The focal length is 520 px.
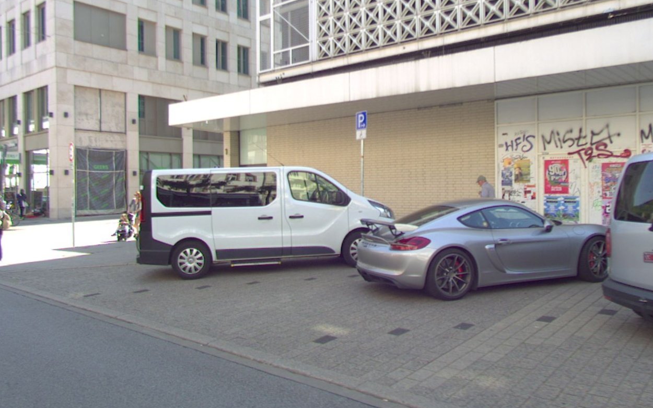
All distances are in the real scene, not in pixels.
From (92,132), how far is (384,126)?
23157 millimetres

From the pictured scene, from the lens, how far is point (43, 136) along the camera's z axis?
3202 centimetres

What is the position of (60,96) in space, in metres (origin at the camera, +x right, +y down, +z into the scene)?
(-15.48, -6.09, 30.82)

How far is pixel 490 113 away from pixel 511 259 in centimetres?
777

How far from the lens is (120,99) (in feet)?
111

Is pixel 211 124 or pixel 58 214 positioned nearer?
pixel 211 124

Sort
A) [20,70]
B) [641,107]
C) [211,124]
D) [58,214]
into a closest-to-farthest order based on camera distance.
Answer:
[641,107] → [211,124] → [58,214] → [20,70]

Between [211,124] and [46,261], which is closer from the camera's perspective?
[46,261]

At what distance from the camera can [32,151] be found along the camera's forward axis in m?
33.1

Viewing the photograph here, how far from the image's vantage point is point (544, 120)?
42.5 feet

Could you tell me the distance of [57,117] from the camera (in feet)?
101

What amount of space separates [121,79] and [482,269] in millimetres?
31807

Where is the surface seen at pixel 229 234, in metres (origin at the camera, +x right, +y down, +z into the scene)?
(-1.71, 0.52, 9.29)

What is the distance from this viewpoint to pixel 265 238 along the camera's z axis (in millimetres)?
9373

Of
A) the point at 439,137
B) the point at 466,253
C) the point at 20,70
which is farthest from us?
the point at 20,70

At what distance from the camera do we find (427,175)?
15.2m

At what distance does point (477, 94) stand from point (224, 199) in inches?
323

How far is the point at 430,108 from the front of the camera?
15111 millimetres

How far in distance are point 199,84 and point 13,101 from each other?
40.3 feet

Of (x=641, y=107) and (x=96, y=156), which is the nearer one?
(x=641, y=107)

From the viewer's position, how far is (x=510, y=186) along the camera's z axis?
44.6ft

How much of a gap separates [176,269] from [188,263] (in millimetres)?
228

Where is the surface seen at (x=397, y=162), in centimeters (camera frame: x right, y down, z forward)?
(219, -125, 1591)
